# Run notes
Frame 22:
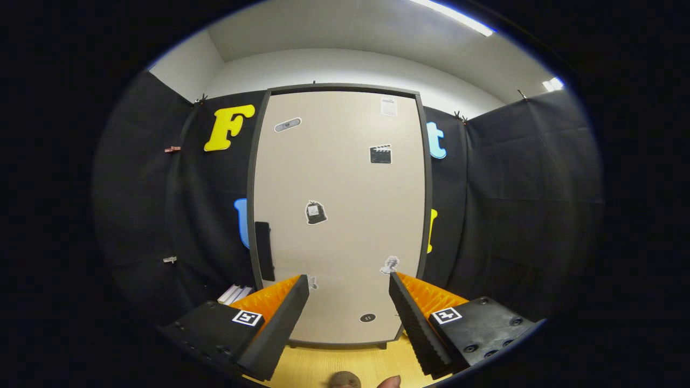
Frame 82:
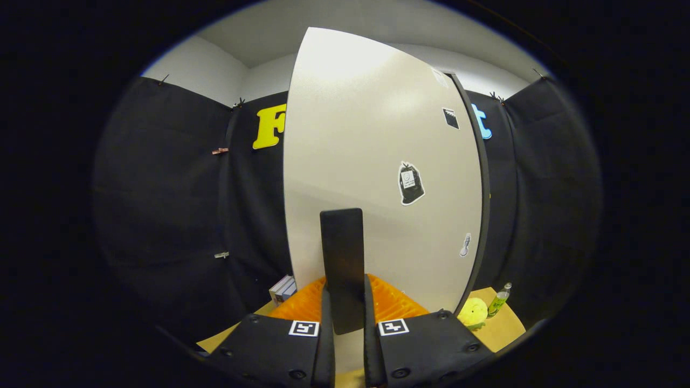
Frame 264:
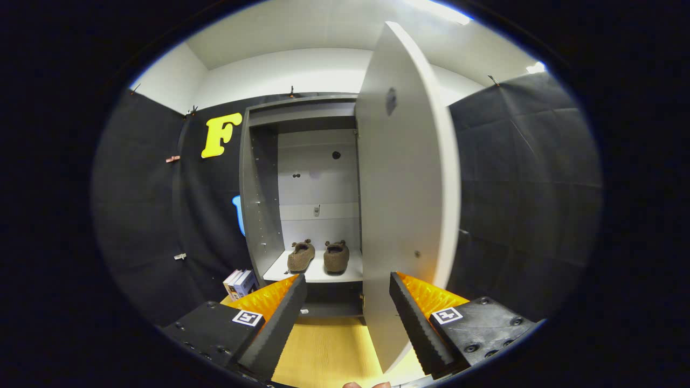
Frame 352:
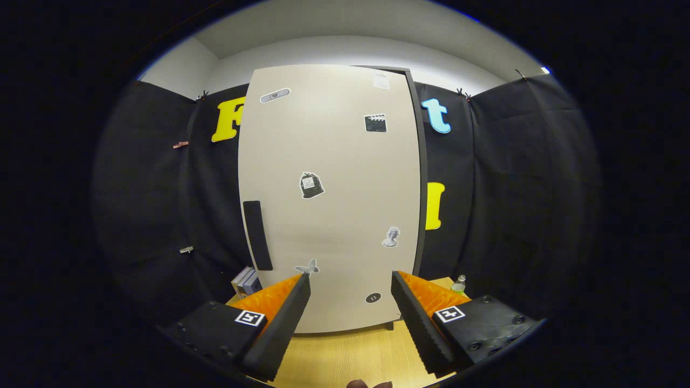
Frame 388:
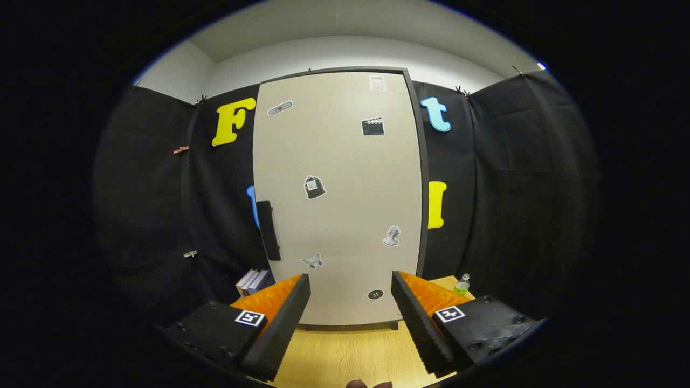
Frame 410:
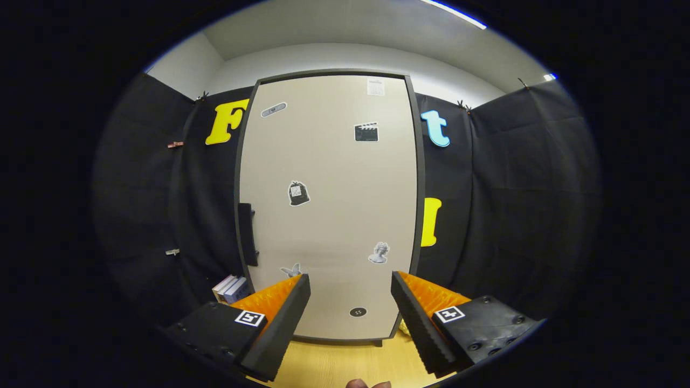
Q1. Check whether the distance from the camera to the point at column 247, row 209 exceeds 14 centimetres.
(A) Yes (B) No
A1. (A) Yes

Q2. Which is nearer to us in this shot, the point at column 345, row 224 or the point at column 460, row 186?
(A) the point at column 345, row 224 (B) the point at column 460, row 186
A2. (A) the point at column 345, row 224

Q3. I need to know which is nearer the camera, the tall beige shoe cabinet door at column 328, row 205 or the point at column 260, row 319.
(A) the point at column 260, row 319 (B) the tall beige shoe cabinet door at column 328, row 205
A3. (A) the point at column 260, row 319

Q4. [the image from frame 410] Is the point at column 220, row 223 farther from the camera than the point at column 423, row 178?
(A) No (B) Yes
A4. (B) Yes

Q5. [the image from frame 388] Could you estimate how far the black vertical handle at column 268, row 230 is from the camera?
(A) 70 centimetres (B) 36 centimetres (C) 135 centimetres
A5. (B) 36 centimetres

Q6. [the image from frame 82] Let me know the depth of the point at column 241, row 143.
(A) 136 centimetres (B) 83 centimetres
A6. (B) 83 centimetres

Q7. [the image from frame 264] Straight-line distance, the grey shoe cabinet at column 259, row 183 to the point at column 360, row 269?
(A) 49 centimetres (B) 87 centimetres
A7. (A) 49 centimetres

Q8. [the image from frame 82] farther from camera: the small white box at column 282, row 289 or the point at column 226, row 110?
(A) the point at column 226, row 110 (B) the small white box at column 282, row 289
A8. (A) the point at column 226, row 110

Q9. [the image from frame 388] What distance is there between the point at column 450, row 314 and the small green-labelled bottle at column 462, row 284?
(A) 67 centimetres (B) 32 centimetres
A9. (A) 67 centimetres

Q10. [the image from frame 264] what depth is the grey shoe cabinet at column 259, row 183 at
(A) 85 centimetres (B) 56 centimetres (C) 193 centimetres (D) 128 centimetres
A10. (B) 56 centimetres

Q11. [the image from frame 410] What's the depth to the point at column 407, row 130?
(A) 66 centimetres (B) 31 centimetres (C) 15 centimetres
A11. (B) 31 centimetres

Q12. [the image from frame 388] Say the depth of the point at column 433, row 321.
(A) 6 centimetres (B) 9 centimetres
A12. (A) 6 centimetres

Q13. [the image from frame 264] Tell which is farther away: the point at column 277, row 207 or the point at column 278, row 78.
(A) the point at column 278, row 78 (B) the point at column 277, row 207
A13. (A) the point at column 278, row 78

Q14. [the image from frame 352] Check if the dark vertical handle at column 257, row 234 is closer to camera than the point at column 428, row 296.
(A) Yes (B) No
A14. (B) No

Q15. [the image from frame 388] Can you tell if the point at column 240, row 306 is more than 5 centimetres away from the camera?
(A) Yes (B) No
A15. (A) Yes

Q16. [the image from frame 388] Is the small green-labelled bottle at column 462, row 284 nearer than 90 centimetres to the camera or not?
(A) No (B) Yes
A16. (B) Yes

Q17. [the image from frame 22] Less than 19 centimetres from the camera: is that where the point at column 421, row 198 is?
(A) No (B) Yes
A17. (A) No

